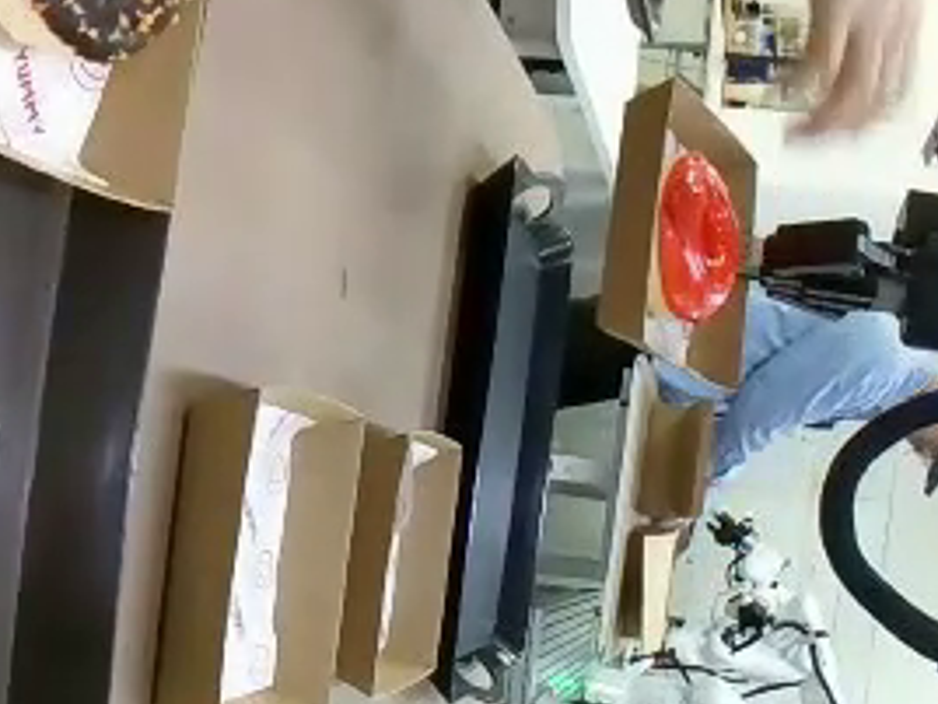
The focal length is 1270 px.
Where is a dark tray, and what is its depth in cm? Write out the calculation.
Pixel: (512, 295)
Edges: (471, 693), (524, 171)
Apparent size = √((524 − 471)² + (693 − 171)²) = 525 px
Physical size ≈ 40.4 cm
Depth = focal length × physical size ÷ apparent size = 1270 × 40.4 ÷ 525 = 97.7 cm
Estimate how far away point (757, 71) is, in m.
4.288
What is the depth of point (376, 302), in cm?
71.2
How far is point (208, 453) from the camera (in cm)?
48.3
